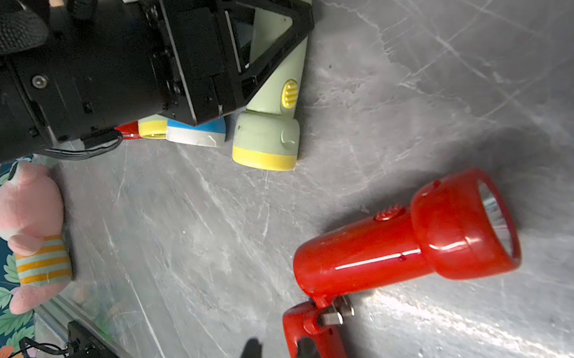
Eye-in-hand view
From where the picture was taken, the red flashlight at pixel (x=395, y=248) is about 0.171 meters away.
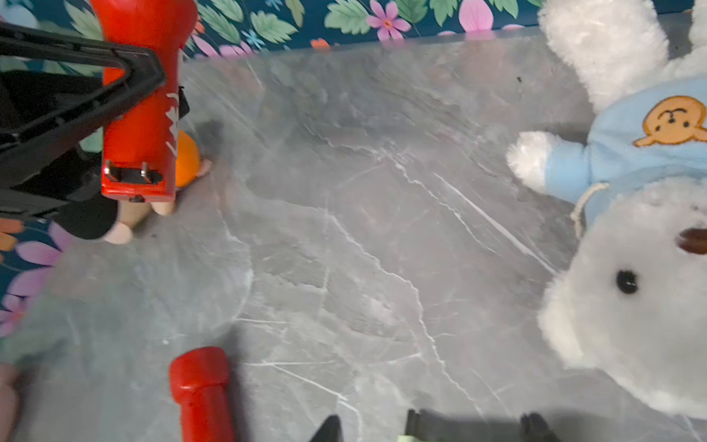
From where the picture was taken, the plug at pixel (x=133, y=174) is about 0.198 meters away.
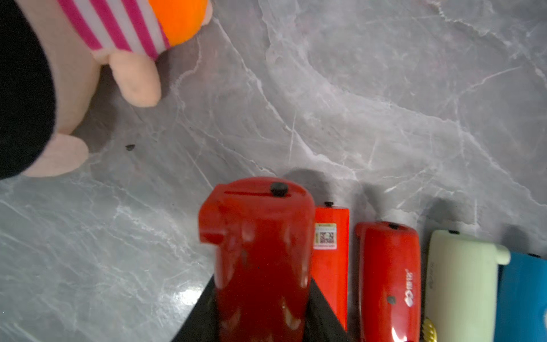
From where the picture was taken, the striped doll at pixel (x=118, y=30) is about 0.095 meters away.
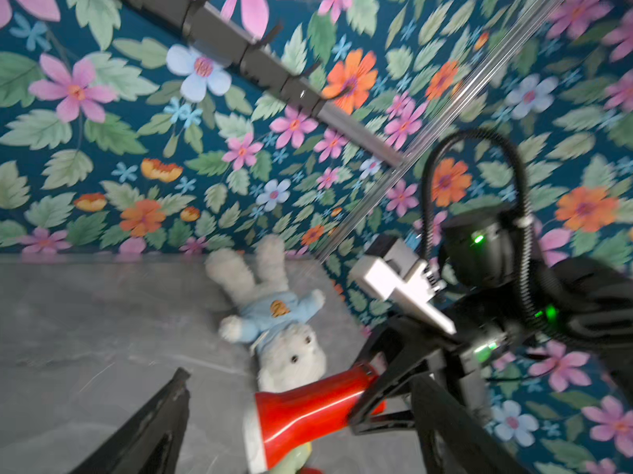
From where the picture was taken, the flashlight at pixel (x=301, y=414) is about 0.181 meters away.
